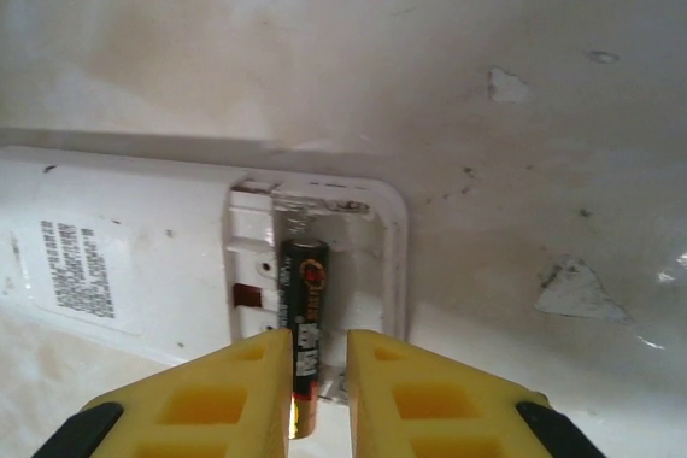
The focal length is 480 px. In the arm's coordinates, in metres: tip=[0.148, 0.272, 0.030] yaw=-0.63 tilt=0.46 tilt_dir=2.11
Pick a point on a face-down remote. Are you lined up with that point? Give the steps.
Face-down remote: at (112, 242)
Where the gripper would land: (347, 314)
Gap right in the image ≈ -0.056 m
Gap up in the image ≈ 0.012 m
Image right, in the arm's axes = (cos(yaw), sin(yaw)) = (cos(-0.63), sin(-0.63)) = (0.808, -0.589)
Image up, in the arm's axes = (-sin(yaw), cos(yaw)) = (0.589, 0.808)
Move = gap right × image right + gap up × image up = -0.056 × (0.808, -0.589) + 0.012 × (0.589, 0.808) = (-0.038, 0.043) m
Target = tip + move = (0.148, 0.272) + (-0.038, 0.043) = (0.110, 0.315) m
Length of the move = √((-0.038)² + 0.043²) = 0.057 m
Lined up (within 0.02 m)? 0.057 ≥ 0.02, so no
